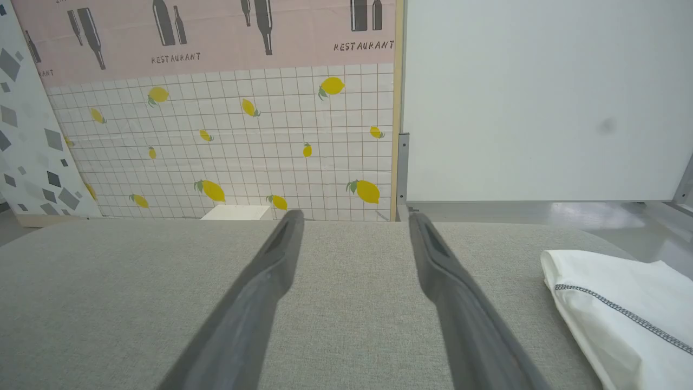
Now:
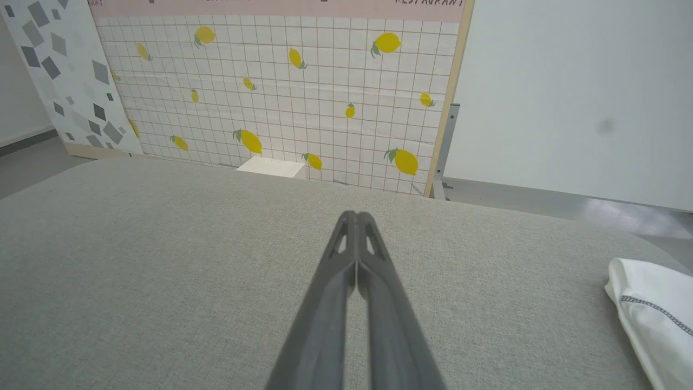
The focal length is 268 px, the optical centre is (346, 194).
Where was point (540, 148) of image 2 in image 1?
[488, 163]
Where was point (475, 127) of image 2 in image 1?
[426, 151]
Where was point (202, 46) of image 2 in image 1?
[156, 105]
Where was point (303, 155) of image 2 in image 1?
[267, 197]
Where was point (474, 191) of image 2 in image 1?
[438, 211]
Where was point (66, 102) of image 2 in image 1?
[18, 173]
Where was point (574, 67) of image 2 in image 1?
[501, 89]
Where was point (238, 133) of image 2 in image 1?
[199, 184]
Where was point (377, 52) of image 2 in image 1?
[324, 95]
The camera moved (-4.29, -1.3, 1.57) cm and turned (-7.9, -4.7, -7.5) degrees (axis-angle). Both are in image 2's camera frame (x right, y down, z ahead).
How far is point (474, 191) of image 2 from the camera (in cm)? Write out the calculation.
In image 1: (438, 211)
Lens distortion: small
With the camera's turn undone = (438, 211) rotated by (7.9, 4.7, 7.5) degrees = (462, 188)
Disparity in x = 462 - 474 = -12 px
Pixels from centre = 462 - 346 = 116 px
Depth = (focal length * move right - pixels from centre * move ahead) / disparity = (268 * (-4.29) - 116 * 1.57) / (-12) = (-1149.72 - 182.12) / (-12) = -1331.84 / (-12) = 111.0 cm
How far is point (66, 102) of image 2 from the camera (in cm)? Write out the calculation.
In image 1: (18, 173)
Lens distortion: too large to triangulate
Estimated depth ≈ 116.9 cm
